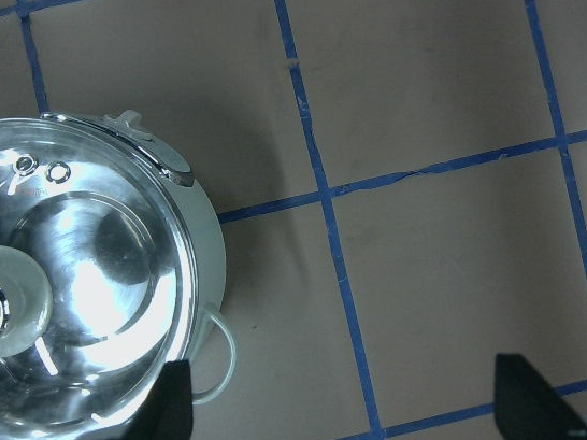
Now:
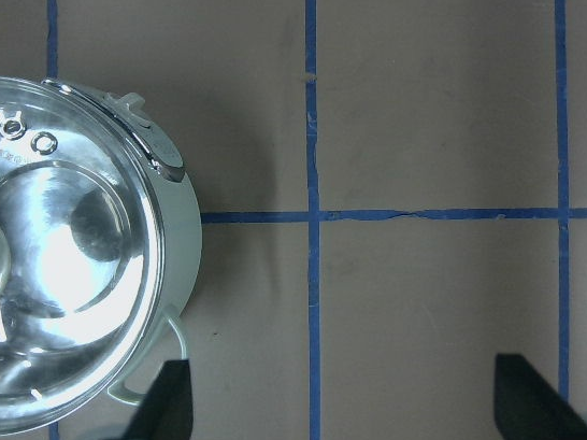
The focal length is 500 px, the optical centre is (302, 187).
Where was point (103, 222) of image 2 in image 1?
[126, 241]
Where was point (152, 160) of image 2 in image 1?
[162, 169]
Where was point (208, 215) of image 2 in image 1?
[224, 215]
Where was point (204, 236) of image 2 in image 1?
[225, 235]
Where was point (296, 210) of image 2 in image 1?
[306, 192]
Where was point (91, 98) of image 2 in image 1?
[91, 122]
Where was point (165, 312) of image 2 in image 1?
[206, 310]
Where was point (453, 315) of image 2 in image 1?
[477, 260]
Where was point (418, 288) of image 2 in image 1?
[439, 242]
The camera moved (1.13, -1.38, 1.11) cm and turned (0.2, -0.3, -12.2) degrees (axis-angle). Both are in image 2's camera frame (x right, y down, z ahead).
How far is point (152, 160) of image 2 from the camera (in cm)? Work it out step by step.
In image 1: (162, 169)
Lens distortion: small
Corrected for the turn = (162, 169) rotated by (-0.2, 0.3, 12.2) degrees = (172, 142)
Parallax in x = 172 − 152 = 20 px
Pixels from centre = 172 − 302 = -130 px
Depth = (focal length × move right − pixels from centre × move ahead) ÷ parallax = (500 × 1.13 − (-130) × 1.11) ÷ 20 = (565 − (-144.3)) ÷ 20 = 709.3 ÷ 20 = 35.5 cm
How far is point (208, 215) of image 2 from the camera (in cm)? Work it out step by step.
In image 1: (224, 215)
Lens distortion: small
Corrected for the turn = (224, 215) rotated by (-0.2, 0.3, 12.2) degrees = (222, 200)
Parallax in y = 200 − 215 = -15 px
Pixels from centre = 200 − 187 = 13 px
Depth = (focal length × move down − pixels from centre × move ahead) ÷ parallax = (500 × (-1.38) − 13 × 1.11) ÷ (-15) = (-690 − 14.43) ÷ (-15) = -704.43 ÷ (-15) = 47.0 cm
